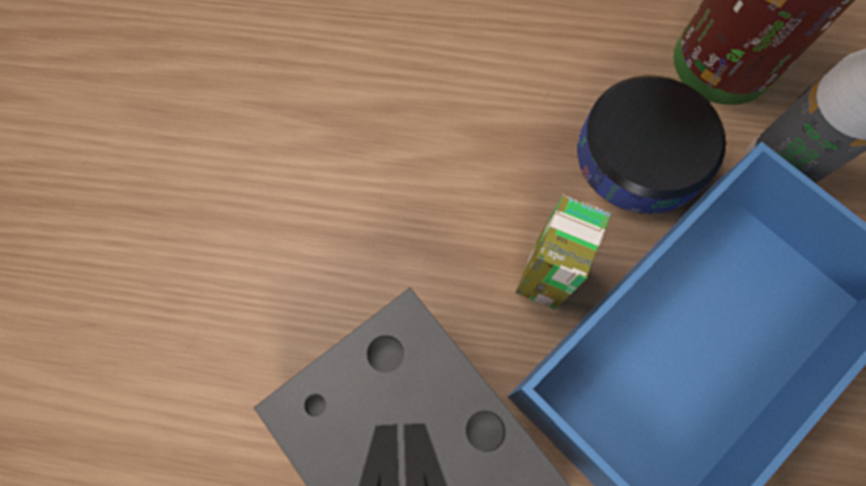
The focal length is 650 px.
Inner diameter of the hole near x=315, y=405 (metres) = 0.011 m
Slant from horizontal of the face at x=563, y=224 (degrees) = 0°
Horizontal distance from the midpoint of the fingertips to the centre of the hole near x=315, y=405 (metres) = 0.053 m
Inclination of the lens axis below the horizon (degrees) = 73°
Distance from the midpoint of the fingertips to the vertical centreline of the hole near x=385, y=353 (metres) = 0.046 m
